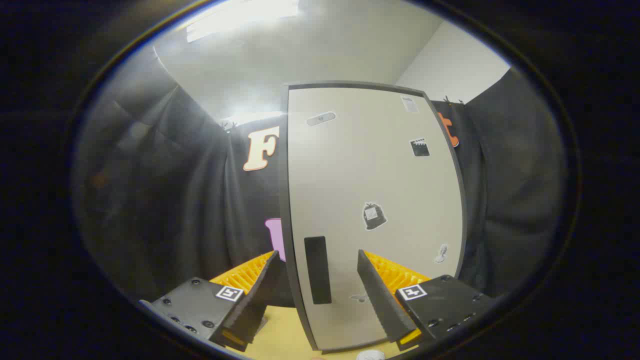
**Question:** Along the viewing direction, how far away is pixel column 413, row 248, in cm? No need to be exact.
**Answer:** about 23 centimetres

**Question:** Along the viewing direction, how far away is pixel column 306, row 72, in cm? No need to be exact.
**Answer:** about 130 centimetres

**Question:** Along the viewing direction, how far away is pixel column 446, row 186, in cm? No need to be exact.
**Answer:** about 24 centimetres

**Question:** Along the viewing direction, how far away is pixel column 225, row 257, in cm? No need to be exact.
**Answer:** about 67 centimetres

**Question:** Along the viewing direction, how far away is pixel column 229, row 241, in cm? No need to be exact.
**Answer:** about 72 centimetres

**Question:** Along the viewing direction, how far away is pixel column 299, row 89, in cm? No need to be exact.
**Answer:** about 27 centimetres

